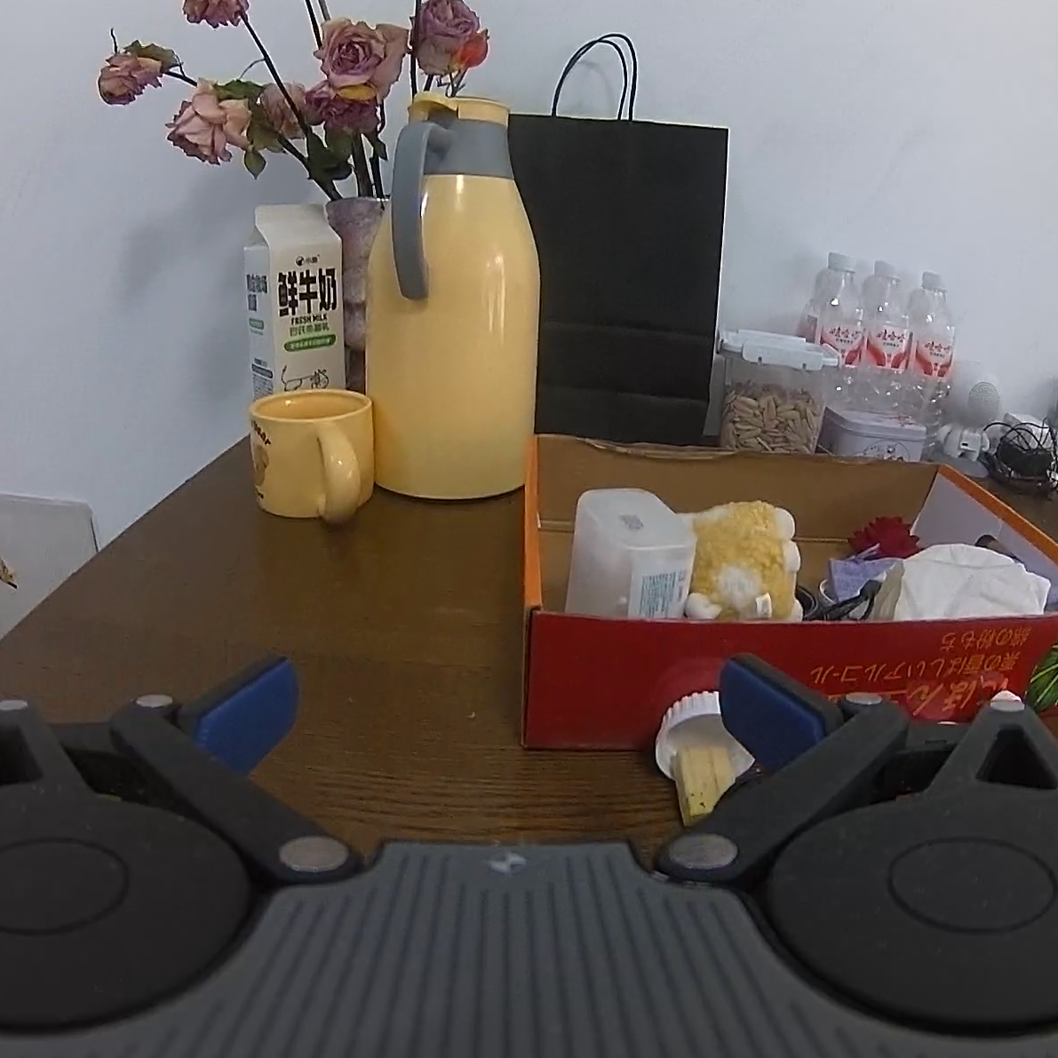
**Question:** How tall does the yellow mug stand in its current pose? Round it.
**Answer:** 0.08 meters.

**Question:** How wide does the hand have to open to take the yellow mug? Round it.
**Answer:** 0.09 meters.

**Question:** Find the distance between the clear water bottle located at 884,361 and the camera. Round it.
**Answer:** 0.65 meters.

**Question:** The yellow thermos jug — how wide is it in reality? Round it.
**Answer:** 0.13 meters.

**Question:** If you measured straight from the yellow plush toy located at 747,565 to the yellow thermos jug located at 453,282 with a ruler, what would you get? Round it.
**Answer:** 0.29 meters.

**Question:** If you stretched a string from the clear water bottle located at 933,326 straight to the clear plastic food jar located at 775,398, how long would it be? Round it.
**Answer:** 0.26 meters.

